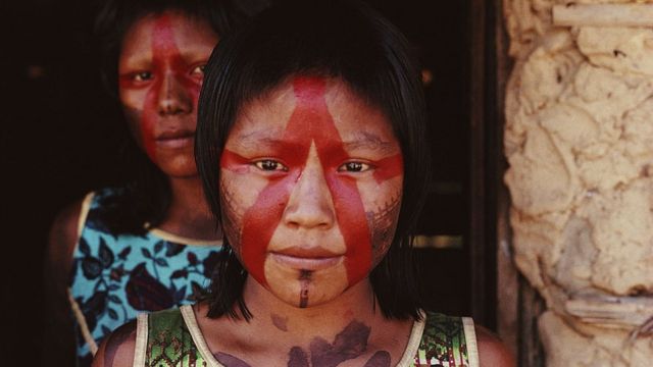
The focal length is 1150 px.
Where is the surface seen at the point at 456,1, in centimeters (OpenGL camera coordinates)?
(48, 68, -427)

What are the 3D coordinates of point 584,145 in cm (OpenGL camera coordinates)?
(48, 7, -214)

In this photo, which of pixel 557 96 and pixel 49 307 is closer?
pixel 557 96

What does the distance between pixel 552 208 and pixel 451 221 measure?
2030 mm

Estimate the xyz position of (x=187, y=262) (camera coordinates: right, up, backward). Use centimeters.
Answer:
(-32, -18, -264)

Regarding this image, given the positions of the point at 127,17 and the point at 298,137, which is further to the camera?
the point at 127,17

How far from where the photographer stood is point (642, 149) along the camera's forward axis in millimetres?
2109

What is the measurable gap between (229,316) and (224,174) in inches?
11.5

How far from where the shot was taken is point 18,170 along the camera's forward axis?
162 inches

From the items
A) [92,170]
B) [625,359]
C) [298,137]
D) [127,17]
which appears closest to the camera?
[298,137]

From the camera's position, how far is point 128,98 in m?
2.47

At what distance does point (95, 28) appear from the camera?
2658 mm

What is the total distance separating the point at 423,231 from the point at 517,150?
67.8 inches

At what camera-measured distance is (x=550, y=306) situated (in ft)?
7.36

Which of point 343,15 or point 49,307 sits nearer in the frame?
point 343,15

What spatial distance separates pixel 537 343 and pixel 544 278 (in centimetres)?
16

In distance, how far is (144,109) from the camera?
8.01ft

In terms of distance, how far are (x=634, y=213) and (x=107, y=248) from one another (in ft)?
4.03

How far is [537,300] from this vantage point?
7.63 ft

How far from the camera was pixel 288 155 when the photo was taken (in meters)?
1.81

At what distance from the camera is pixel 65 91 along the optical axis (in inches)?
172

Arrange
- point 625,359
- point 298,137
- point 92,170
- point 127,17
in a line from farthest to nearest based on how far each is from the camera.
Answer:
point 92,170 > point 127,17 > point 625,359 > point 298,137

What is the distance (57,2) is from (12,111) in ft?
1.61
